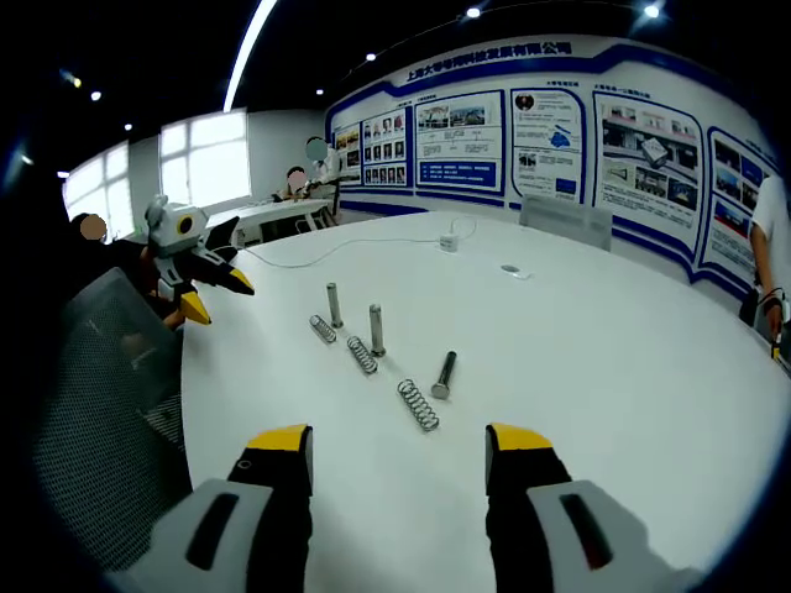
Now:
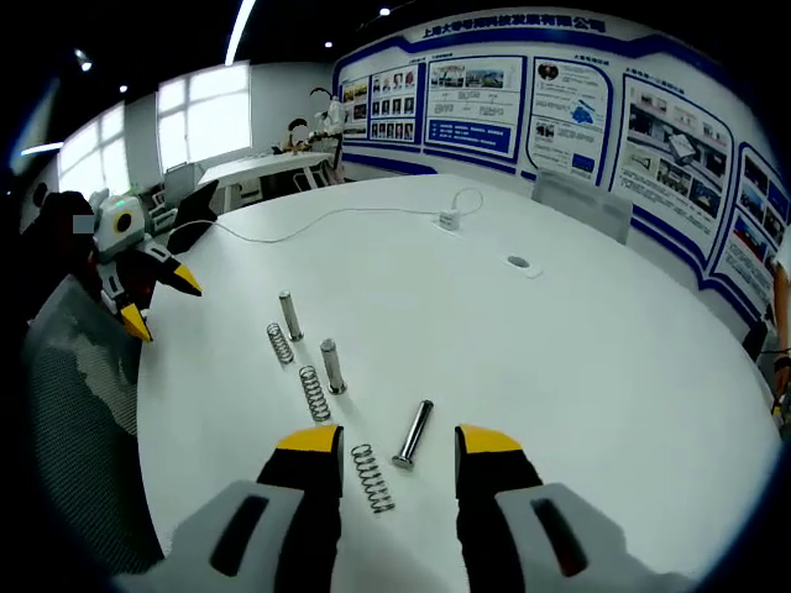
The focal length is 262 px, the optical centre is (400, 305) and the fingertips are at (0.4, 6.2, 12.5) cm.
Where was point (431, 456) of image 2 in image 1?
[461, 392]
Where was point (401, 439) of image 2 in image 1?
[435, 378]
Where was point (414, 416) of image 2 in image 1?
[443, 361]
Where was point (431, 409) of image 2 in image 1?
[456, 358]
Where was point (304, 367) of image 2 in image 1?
[351, 338]
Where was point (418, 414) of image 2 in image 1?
[446, 358]
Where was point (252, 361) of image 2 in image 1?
[296, 346]
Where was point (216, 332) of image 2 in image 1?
[262, 329]
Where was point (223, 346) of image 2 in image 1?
[267, 339]
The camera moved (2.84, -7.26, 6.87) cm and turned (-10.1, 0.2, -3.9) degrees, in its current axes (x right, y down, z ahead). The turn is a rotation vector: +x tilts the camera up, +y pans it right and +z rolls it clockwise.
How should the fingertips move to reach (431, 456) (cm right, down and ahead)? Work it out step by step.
Same point in image 1: (461, 392)
Lens distortion: too large to triangulate
Depth ~ 17.3 cm
Right of the camera ~ 2.4 cm
Down from the camera ~ 11.4 cm
From the fingertips = (right, down, depth) - fingertips = (2.4, 11.4, 17.3) - (0.4, 6.2, 12.5) = (2.0, 5.2, 4.8) cm
If I closed now, would that point be between the fingertips? no
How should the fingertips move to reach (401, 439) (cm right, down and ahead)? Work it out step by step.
Same point in image 1: (435, 378)
Lens distortion: too large to triangulate
Depth ~ 18.4 cm
Right of the camera ~ 0.1 cm
Down from the camera ~ 10.3 cm
From the fingertips = (right, down, depth) - fingertips = (0.1, 10.3, 18.4) - (0.4, 6.2, 12.5) = (-0.3, 4.1, 5.9) cm
If I closed now, would that point be between the fingertips? no
